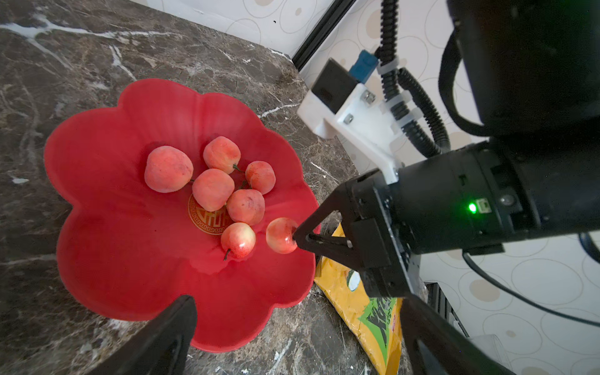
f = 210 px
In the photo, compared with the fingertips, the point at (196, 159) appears higher.
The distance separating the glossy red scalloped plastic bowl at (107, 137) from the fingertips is 8 inches.
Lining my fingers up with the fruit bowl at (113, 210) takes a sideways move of 6 inches to the left.
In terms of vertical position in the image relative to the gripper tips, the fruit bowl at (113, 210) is further up.
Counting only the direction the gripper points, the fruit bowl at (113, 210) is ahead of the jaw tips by 3 inches.
